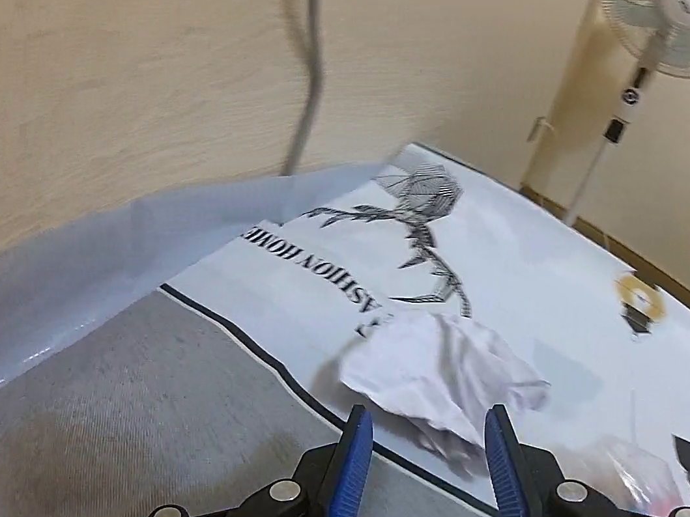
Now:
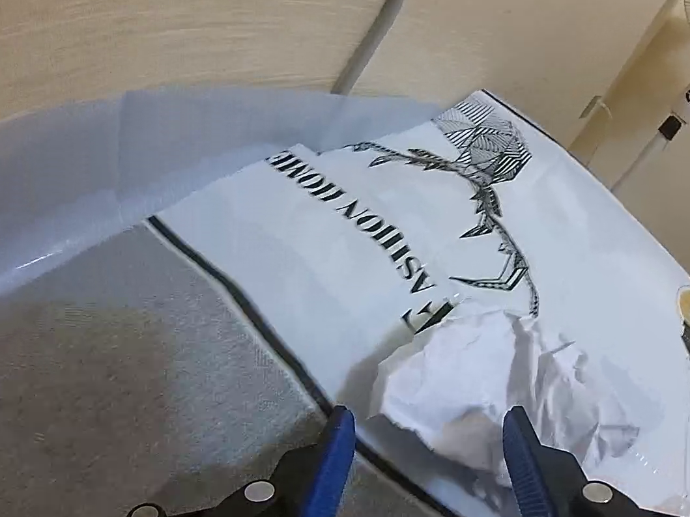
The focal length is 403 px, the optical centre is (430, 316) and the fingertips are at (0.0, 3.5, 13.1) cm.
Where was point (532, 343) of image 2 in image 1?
[453, 331]
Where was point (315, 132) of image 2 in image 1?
[276, 208]
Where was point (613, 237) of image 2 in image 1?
[544, 246]
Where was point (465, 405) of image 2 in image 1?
[403, 377]
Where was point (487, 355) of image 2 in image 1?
[418, 343]
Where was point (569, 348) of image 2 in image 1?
[483, 331]
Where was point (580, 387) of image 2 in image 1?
[492, 357]
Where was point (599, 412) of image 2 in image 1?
[511, 373]
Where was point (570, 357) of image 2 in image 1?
[483, 336]
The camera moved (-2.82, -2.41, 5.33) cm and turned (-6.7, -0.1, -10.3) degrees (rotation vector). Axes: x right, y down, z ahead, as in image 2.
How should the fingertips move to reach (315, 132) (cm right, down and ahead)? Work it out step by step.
Same point in image 1: (276, 208)
Lens distortion: too large to triangulate
Estimated depth ≈ 19.9 cm
Right of the camera ≈ -6.3 cm
Down from the camera ≈ -10.1 cm
From the fingertips = (right, down, depth) − fingertips = (-6.3, -10.1, 19.9) − (0.0, 3.5, 13.1) = (-6.3, -13.6, 6.8) cm
Between the fingers? no
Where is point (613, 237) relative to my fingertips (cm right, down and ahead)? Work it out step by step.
Same point in image 1: (544, 246)
Lens distortion: too large to triangulate
Estimated depth ≈ 30.6 cm
Right of the camera ≈ 15.2 cm
Down from the camera ≈ -6.5 cm
From the fingertips = (right, down, depth) − fingertips = (15.2, -6.5, 30.6) − (0.0, 3.5, 13.1) = (15.2, -10.0, 17.5) cm
Between the fingers? no
